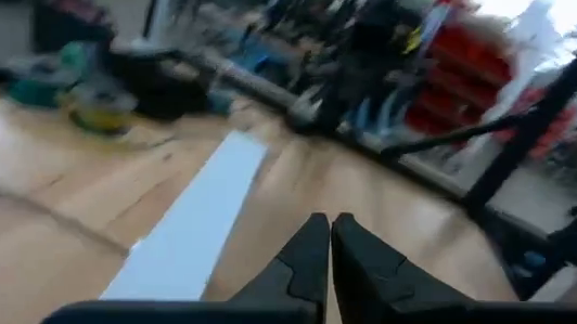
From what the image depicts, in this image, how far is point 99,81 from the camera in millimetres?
512

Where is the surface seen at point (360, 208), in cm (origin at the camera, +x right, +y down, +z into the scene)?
(12.1, 7.8, 58.5)

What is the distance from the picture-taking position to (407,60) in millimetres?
548

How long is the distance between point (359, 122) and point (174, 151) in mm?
485

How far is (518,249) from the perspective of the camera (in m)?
0.731

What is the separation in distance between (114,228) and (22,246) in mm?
71

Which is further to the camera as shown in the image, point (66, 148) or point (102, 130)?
point (102, 130)

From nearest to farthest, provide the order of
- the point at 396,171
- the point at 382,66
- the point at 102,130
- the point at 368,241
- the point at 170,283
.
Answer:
1. the point at 368,241
2. the point at 170,283
3. the point at 102,130
4. the point at 382,66
5. the point at 396,171

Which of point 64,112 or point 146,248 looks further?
point 64,112

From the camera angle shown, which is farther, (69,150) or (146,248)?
(69,150)

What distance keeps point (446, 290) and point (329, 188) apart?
549mm

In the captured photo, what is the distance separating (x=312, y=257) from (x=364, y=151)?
2.619 feet

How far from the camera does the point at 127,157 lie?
0.440m

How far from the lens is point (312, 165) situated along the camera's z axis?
2.205 ft

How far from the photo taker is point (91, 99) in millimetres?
468

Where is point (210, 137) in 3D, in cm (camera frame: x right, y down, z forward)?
(-12.9, -4.1, 59.0)

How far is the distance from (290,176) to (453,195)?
0.442 metres

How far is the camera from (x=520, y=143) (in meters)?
0.696

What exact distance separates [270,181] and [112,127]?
229 millimetres

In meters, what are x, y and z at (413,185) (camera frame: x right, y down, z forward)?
(0.297, 0.057, 0.824)

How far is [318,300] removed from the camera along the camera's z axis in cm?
5.9

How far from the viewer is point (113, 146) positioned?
0.451 m

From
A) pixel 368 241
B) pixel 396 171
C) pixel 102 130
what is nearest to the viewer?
pixel 368 241
